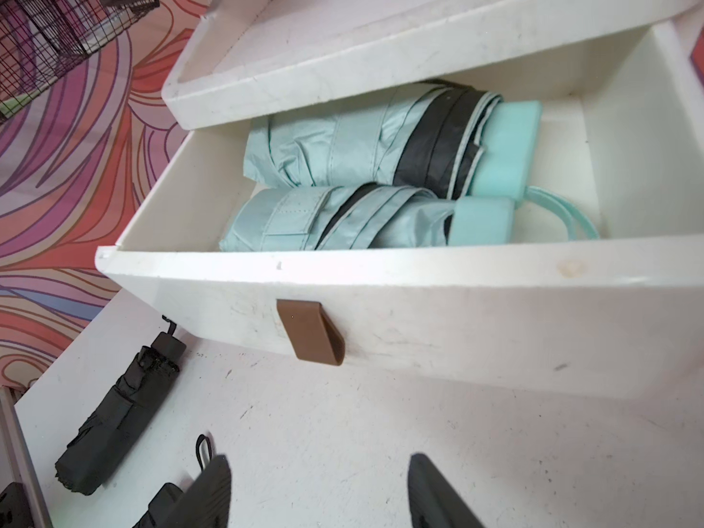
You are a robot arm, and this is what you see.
- How far should the end effector advance along its axis to be level with the drawer seen at (402, 308)? No need to be exact.
- 0.04 m
- Up-down offset from the TCP line to the drawer seen at (402, 308), per the wrist camera? No need to be exact.
- 0.03 m up
- How far left or right should I steer the arm to line up with the drawer seen at (402, 308)? No need to be exact.
- 0.03 m to the right
